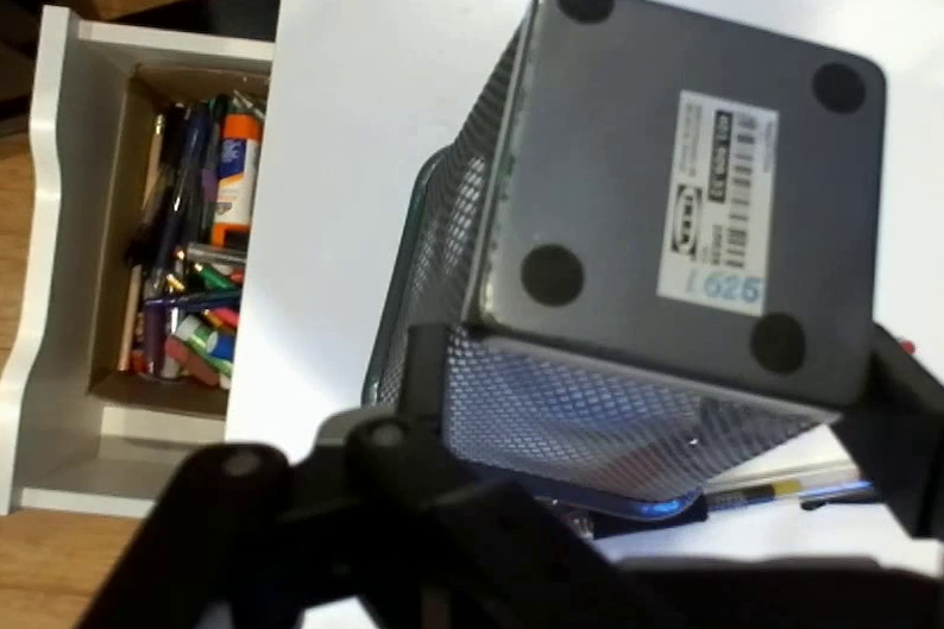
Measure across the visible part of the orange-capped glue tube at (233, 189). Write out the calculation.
Real size ~ 8.7 cm
Edge pixels: (229, 231), (243, 113)
Size in the image = sqrt((243 - 229)**2 + (231 - 113)**2) = 119 px
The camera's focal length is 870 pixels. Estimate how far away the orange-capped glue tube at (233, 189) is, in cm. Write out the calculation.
Distance = focal length * real size / size in the image = 870 * 8.7 / 119 = 63.6 cm
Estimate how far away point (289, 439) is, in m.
0.304
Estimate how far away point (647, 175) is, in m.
0.141
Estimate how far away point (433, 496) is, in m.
0.100
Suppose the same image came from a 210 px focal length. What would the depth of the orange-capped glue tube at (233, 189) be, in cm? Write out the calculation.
Distance = focal length * real size / size in the image = 210 * 8.7 / 119 = 15.4 cm
